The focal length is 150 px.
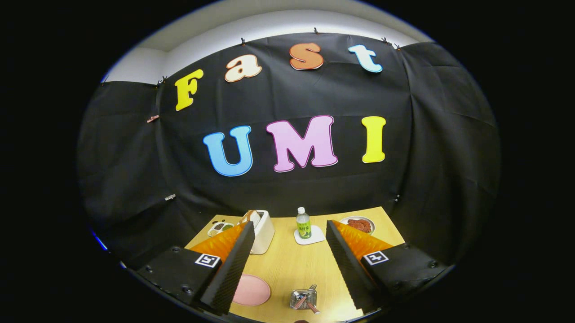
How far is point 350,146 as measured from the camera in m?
0.774

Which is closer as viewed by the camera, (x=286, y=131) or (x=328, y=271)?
(x=328, y=271)

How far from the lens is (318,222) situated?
0.771 metres

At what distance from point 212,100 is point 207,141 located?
30.2 cm

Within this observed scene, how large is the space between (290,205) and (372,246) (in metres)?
0.847

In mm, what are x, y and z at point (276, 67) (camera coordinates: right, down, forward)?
(-86, -659, 650)

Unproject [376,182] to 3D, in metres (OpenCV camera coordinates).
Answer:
(0.550, 0.114, 0.836)

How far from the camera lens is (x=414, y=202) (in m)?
0.716

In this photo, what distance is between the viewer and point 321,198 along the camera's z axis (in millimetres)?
880

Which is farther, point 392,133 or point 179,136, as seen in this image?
point 179,136

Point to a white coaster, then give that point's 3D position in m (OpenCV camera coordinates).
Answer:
[311, 235], at (0.097, 0.379, 0.637)

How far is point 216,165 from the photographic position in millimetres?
849

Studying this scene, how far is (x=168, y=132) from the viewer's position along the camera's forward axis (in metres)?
0.793

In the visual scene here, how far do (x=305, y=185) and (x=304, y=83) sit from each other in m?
0.678

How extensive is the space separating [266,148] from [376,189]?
2.496 feet

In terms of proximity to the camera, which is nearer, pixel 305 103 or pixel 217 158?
pixel 305 103

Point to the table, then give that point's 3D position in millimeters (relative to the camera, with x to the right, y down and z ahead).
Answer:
(292,264), at (5, 464, 483)

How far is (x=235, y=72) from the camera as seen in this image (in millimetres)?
663

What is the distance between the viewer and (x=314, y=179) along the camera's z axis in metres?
0.843
